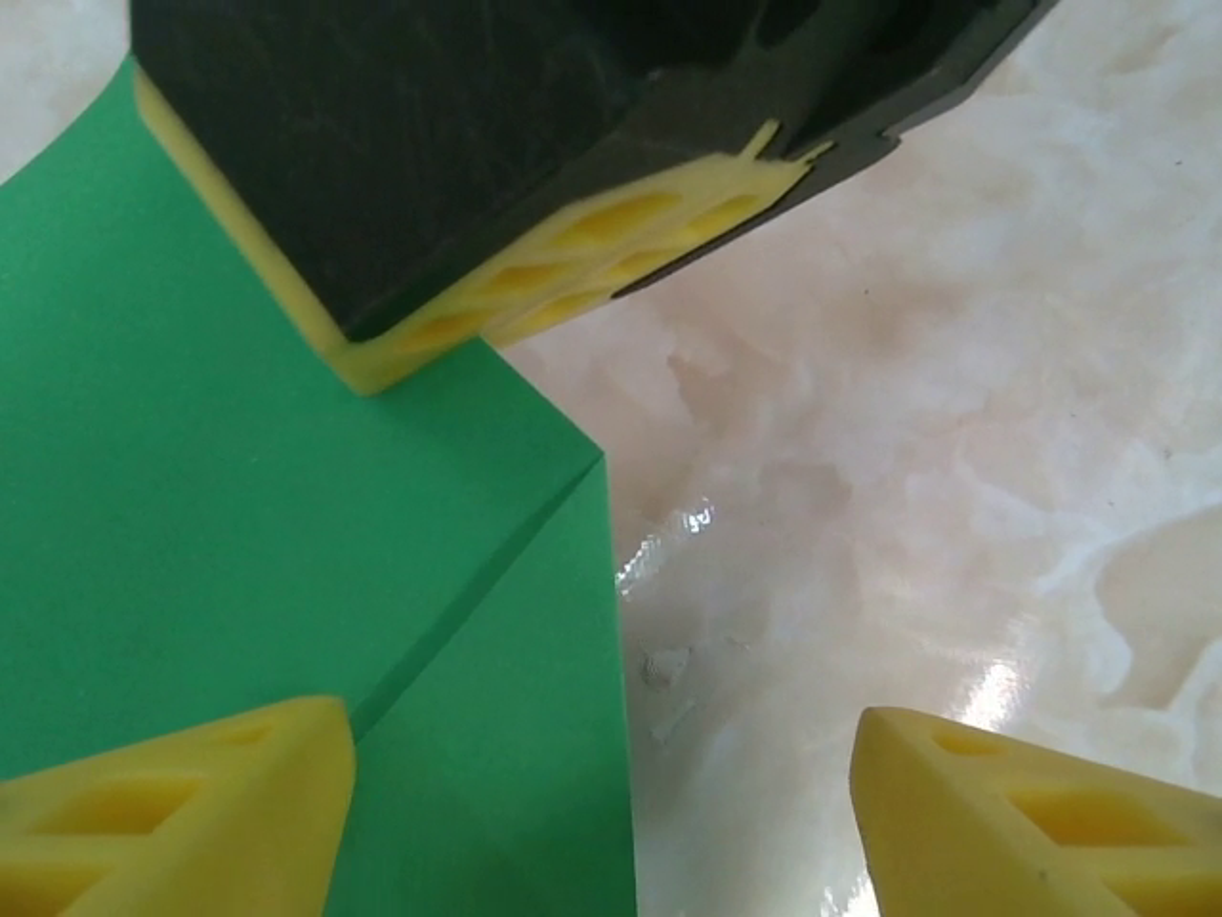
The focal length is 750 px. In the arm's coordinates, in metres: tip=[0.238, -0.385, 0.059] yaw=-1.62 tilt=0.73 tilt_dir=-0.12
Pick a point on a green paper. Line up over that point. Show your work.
Green paper: pixel (235, 535)
Where the gripper would land: (605, 739)
Gap right in the picture ≈ -0.049 m
Gap up in the picture ≈ 0.026 m
Picture right, in the arm's axes = (cos(yaw), sin(yaw)) = (cos(-1.62), sin(-1.62)) = (-0.049, -0.999)
Picture up, in the arm's axes = (-sin(yaw), cos(yaw)) = (0.999, -0.049)
Move = gap right × picture right + gap up × picture up = -0.049 × (-0.049, -0.999) + 0.026 × (0.999, -0.049) = (0.028, 0.048) m
Target = tip + move = (0.238, -0.385) + (0.028, 0.048) = (0.266, -0.337) m
Distance to move = √(0.028² + 0.048²) = 0.056 m
Already lined up (within 0.02 m)? 0.056 ≥ 0.02, so no
